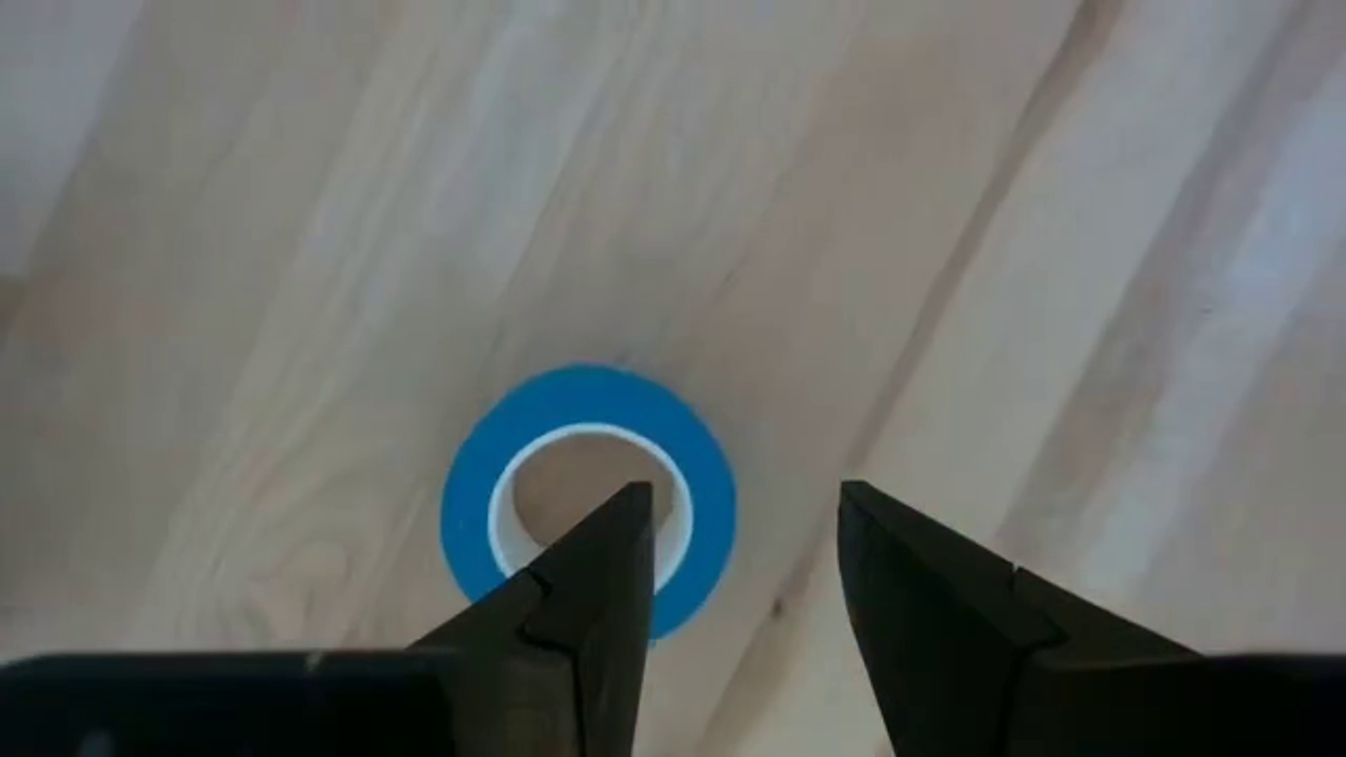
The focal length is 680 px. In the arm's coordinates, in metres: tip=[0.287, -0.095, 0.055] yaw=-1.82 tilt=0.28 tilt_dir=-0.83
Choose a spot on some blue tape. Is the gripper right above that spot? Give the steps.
Blue tape: pixel (573, 396)
Spot straight below the gripper: (701, 458)
Error right in the picture: about -0.026 m
Error up in the picture: about 0.013 m
Picture right, in the arm's axes = (cos(yaw), sin(yaw)) = (cos(-1.82), sin(-1.82)) = (-0.247, -0.969)
Picture up, in the arm's axes = (-sin(yaw), cos(yaw)) = (0.969, -0.247)
Move = error right * picture right + error up * picture up = -0.026 * (-0.247, -0.969) + 0.013 * (0.969, -0.247) = (0.019, 0.022) m
Target = tip + move = (0.287, -0.095) + (0.019, 0.022) = (0.306, -0.073) m
Distance to move = sqrt(0.019^2 + 0.022^2) = 0.029 m
Lined up (within 0.02 m)? 0.029 >= 0.02, so no
